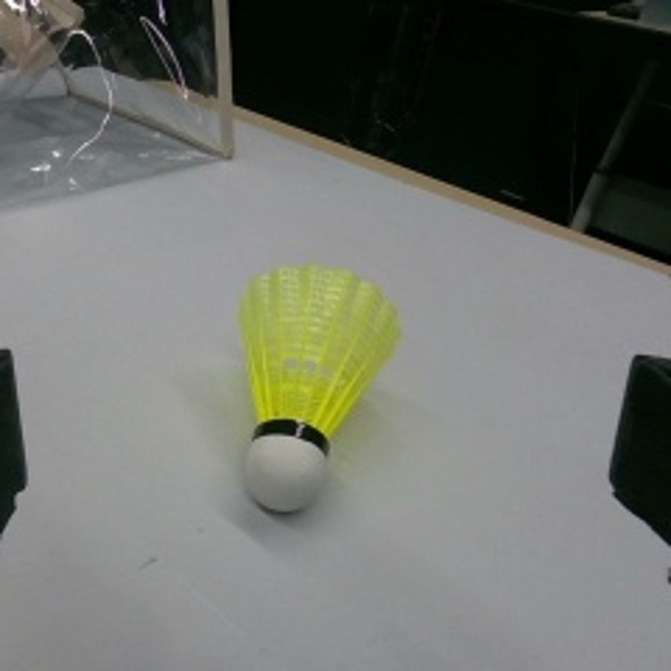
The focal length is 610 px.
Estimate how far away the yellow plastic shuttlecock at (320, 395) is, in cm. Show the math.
True size ≈ 7.8 cm
Edge pixels: (320, 267), (320, 487)
Apparent size = 487 - 267 = 220 px
Distance = focal length * true size / apparent size = 610 * 7.8 / 220 = 21.6 cm
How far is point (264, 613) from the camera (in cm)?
17.3
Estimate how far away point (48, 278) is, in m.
0.305
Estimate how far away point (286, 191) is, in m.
0.446
